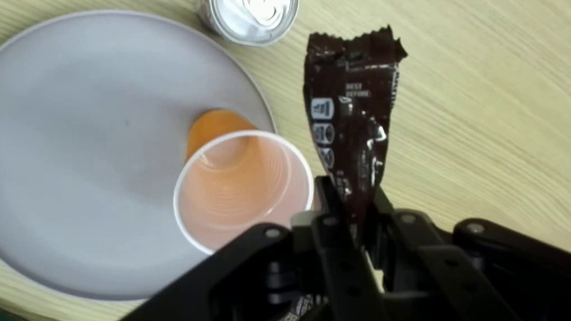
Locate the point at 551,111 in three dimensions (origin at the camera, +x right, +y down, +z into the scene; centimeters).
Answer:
(30.2, -5.6, 47.4)

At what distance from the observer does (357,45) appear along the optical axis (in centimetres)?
13.3

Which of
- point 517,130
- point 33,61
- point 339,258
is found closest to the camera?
point 339,258

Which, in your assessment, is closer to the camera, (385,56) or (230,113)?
(385,56)

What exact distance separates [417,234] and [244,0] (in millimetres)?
176

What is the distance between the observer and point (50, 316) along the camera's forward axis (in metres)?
0.391

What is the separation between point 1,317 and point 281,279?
370mm

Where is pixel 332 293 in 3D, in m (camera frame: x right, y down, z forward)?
(0.010, 0.028, 0.087)

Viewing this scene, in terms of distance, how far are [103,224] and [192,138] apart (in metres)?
0.125

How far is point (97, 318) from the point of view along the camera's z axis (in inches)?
16.01

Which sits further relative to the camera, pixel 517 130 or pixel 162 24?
pixel 517 130

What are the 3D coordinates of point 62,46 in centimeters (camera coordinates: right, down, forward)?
(-16.8, -8.6, 30.2)

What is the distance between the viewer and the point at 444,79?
1.369 feet

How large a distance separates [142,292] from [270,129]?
20.3 centimetres

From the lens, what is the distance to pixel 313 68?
0.135 metres

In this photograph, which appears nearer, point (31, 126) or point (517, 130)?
point (31, 126)

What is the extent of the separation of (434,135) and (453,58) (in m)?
0.080

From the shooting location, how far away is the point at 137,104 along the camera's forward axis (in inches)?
13.26

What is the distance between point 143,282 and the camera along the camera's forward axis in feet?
1.301

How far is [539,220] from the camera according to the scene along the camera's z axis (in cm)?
53.8

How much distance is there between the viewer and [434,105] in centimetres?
42.6

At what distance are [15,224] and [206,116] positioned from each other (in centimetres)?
18.8

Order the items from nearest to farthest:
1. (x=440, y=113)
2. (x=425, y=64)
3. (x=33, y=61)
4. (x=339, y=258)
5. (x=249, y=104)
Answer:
(x=339, y=258) → (x=33, y=61) → (x=249, y=104) → (x=425, y=64) → (x=440, y=113)
